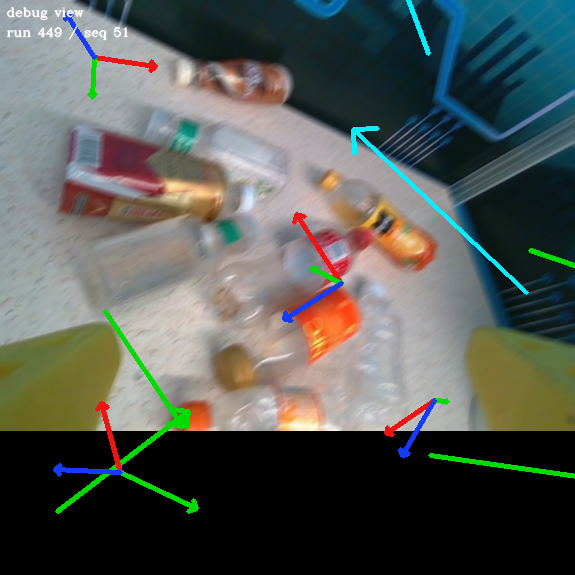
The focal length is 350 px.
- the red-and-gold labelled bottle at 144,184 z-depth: 29.2 centimetres
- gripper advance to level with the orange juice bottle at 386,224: 37.4 centimetres
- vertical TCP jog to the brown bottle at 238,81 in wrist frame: up 2.0 centimetres
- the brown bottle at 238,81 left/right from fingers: left 7.5 centimetres
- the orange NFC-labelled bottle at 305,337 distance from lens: 32.0 centimetres
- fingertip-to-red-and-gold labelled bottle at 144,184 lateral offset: left 12.5 centimetres
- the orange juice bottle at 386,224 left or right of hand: right
